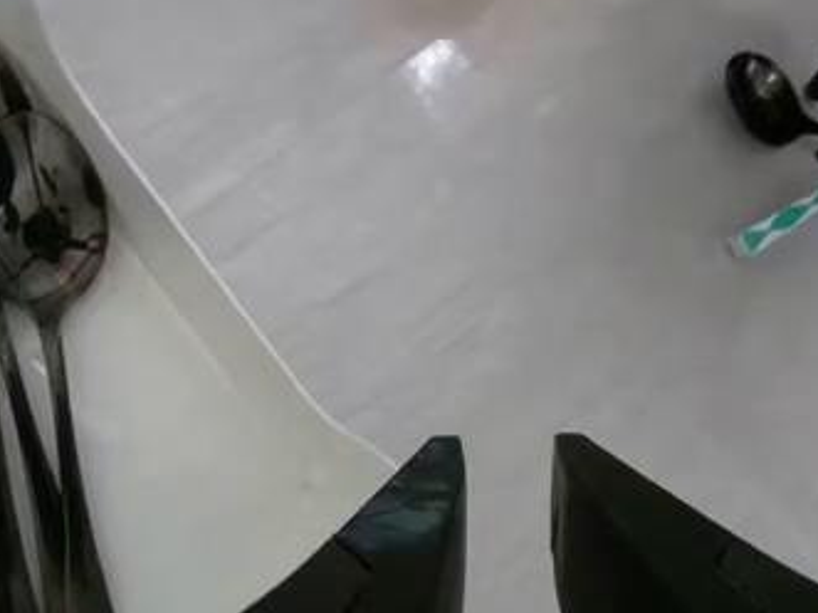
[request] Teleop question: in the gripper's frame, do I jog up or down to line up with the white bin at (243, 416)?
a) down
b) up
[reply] a) down
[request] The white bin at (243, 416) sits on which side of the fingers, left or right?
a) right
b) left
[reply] b) left
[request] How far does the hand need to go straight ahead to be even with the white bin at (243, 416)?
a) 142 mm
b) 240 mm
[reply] a) 142 mm
